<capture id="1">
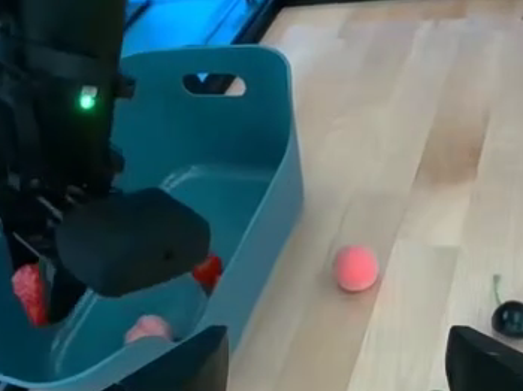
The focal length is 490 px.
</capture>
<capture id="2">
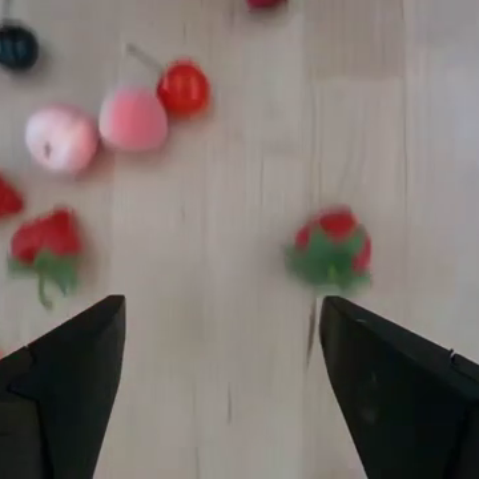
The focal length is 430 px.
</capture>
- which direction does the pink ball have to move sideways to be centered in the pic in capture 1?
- left
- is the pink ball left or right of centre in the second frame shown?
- left
